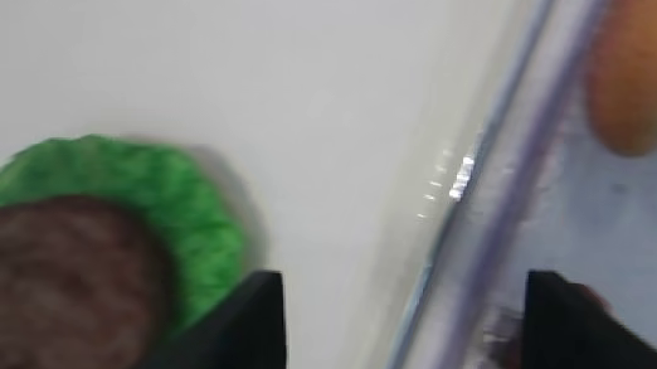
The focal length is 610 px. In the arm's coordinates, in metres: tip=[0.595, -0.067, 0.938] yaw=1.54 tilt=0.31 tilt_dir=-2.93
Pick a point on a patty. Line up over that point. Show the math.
Patty: pixel (71, 292)
Spot straight below the gripper: (428, 214)
Error right in the image ≈ -0.133 m
Error up in the image ≈ -0.026 m
Image right, in the arm's axes = (cos(yaw), sin(yaw)) = (cos(1.54), sin(1.54)) = (0.031, 1.000)
Image up, in the arm's axes = (-sin(yaw), cos(yaw)) = (-1.000, 0.031)
Move = error right · image right + error up · image up = -0.133 · (0.031, 1.000) + (-0.026) · (-1.000, 0.031) = (0.022, -0.134) m
Goal = tip + move = (0.595, -0.067) + (0.022, -0.134) = (0.617, -0.201) m
Length of the move = √(0.022² + (-0.134)²) = 0.136 m
Lined up before the move (within 0.02 m)? 0.136 ≥ 0.02, so no
